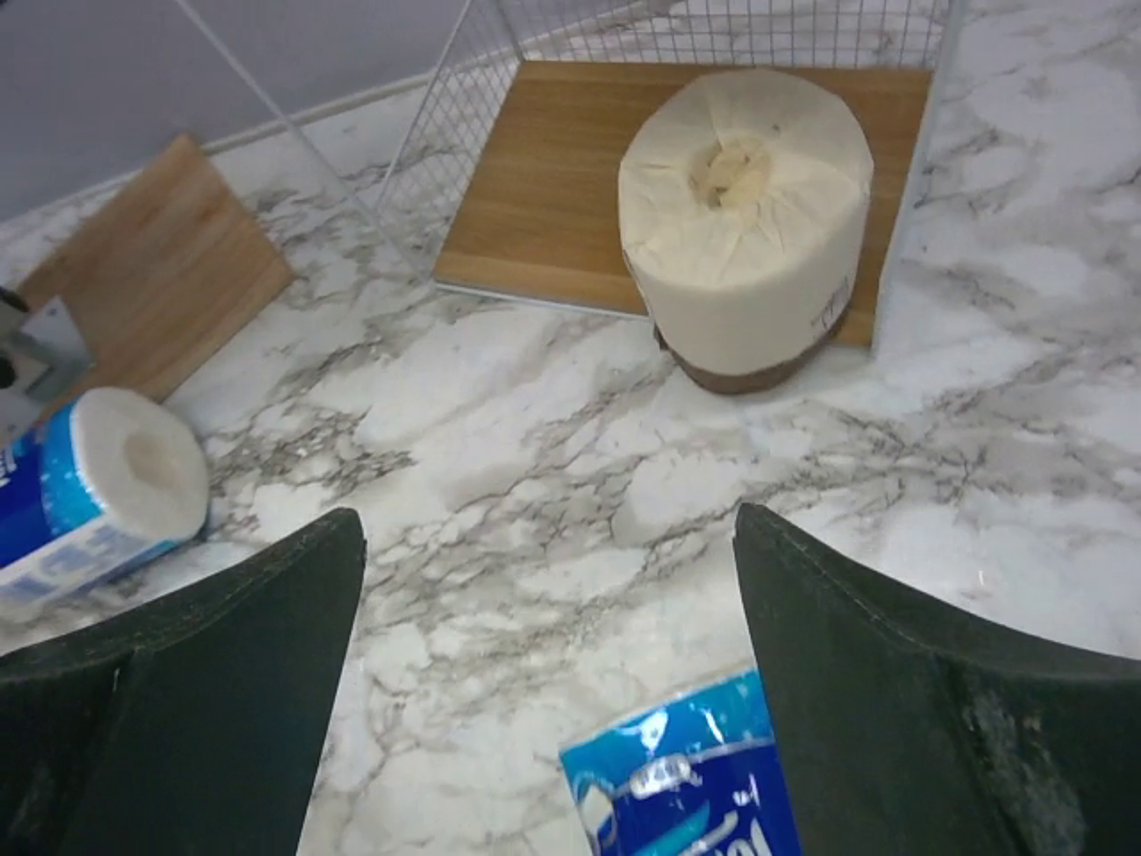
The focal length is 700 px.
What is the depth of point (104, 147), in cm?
62.8
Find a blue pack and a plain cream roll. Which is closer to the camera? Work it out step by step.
Blue pack: pixel (683, 780), depth: about 25.3 cm
Plain cream roll: pixel (746, 177), depth: about 30.2 cm
Depths: 25.3 < 30.2
Closer to the camera: blue pack
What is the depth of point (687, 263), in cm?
29.8
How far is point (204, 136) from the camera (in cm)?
62.7
